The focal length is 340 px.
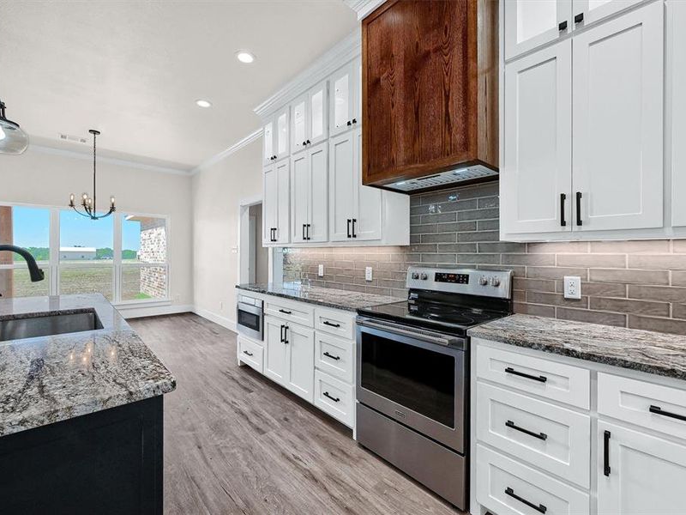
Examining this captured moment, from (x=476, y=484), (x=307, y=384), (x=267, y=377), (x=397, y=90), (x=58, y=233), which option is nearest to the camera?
(x=476, y=484)

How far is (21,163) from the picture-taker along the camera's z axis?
5.48m

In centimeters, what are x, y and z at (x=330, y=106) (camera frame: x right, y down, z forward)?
(-11, -134, 301)

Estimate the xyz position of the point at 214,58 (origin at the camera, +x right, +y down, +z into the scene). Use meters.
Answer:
(-1.17, -1.81, 3.09)

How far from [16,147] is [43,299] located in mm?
1055

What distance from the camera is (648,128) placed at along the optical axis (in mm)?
1457

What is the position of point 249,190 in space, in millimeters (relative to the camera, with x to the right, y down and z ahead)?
(-1408, -1017, 5131)

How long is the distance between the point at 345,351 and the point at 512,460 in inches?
46.4

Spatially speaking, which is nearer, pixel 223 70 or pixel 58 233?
pixel 223 70

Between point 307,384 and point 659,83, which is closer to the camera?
point 659,83

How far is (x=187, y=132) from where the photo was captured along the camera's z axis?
16.3 ft

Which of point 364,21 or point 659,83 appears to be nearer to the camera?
point 659,83

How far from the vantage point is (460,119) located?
188 cm

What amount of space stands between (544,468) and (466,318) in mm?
742

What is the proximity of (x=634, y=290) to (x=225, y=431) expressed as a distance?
2.73m

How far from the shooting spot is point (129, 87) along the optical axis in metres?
3.56

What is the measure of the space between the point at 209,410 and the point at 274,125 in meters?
2.95

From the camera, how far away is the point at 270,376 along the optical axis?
3270mm

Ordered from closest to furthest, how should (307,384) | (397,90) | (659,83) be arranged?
(659,83), (397,90), (307,384)

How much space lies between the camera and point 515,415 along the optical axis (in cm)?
158

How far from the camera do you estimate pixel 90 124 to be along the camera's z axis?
460cm

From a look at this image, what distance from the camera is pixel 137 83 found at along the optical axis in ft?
11.5

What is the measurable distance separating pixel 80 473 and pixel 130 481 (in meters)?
0.13
